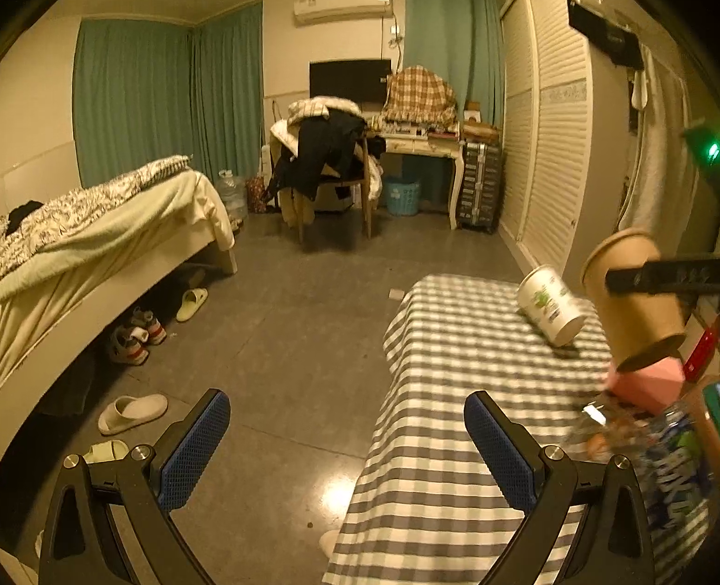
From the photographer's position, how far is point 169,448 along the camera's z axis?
61 mm

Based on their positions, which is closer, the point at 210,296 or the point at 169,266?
the point at 169,266

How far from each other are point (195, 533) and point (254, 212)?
253.4 cm

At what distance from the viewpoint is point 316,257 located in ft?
5.371

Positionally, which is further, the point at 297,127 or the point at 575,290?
the point at 297,127

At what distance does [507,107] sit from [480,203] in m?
0.936

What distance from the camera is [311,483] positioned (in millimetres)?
575

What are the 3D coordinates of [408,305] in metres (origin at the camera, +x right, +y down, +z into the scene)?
(0.064, 0.017, 0.369)

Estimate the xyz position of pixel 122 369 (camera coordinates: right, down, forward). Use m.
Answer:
(-0.951, 0.292, 0.818)

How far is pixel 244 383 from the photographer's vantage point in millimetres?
839

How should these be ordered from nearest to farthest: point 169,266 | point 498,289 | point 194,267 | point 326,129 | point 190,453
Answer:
1. point 190,453
2. point 498,289
3. point 169,266
4. point 326,129
5. point 194,267

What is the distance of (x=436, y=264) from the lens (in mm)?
1590

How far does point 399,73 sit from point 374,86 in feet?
0.833

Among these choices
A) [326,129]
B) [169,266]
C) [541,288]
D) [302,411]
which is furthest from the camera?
[326,129]

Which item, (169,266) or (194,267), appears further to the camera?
(194,267)

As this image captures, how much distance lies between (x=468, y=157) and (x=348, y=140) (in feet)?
3.439

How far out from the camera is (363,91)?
202.3 cm

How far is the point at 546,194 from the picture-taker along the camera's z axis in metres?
1.252

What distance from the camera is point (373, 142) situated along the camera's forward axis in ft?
5.224

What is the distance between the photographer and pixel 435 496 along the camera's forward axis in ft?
0.496

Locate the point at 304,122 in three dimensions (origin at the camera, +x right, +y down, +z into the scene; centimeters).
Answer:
(-26.9, -87.2, 125.0)

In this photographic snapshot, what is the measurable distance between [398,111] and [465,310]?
218.1 centimetres

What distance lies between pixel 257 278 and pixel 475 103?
219.1 cm
